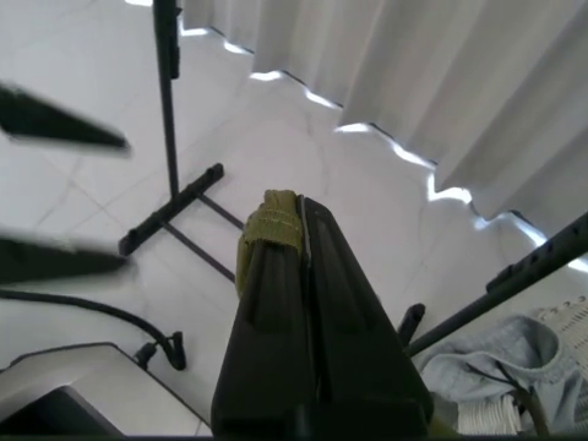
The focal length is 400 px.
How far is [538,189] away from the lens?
1239mm

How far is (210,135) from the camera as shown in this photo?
134.9cm

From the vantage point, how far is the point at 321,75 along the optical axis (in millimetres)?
1481

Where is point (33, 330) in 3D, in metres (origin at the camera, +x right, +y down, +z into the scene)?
(-0.621, 0.262, 0.887)

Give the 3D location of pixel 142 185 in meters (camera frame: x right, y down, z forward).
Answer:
(-0.464, -0.107, 1.177)

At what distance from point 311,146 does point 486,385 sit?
1004 millimetres

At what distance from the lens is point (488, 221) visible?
1368mm

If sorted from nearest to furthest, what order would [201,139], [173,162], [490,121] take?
[173,162]
[490,121]
[201,139]

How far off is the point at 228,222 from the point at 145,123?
490mm

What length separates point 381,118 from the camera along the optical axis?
4.774ft

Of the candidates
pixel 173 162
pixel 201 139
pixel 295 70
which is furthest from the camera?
pixel 295 70

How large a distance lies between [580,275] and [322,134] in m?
0.950

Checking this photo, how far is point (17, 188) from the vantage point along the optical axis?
1.083m

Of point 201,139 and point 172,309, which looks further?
point 201,139

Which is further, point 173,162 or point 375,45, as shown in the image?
point 375,45

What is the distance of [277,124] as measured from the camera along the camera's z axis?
4.734 ft

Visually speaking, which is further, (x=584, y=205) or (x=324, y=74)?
(x=324, y=74)

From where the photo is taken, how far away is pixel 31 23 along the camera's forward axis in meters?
1.480

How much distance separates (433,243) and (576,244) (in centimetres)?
77.8

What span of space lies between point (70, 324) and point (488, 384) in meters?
0.880

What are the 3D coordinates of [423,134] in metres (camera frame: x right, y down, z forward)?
(0.435, -0.294, 1.385)

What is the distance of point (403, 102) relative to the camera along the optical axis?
1.365 meters

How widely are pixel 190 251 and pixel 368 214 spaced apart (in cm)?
57.2
